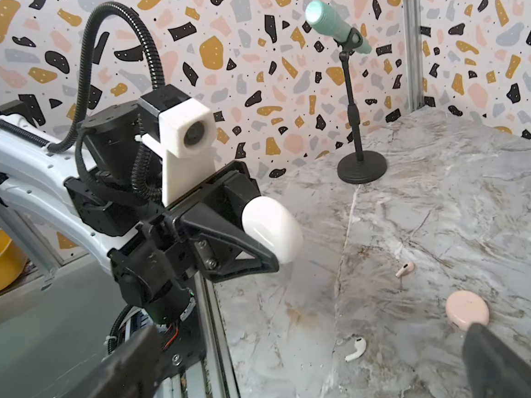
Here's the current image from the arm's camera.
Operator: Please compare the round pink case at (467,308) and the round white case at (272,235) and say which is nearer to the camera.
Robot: the round white case
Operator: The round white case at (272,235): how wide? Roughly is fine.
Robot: 28 mm
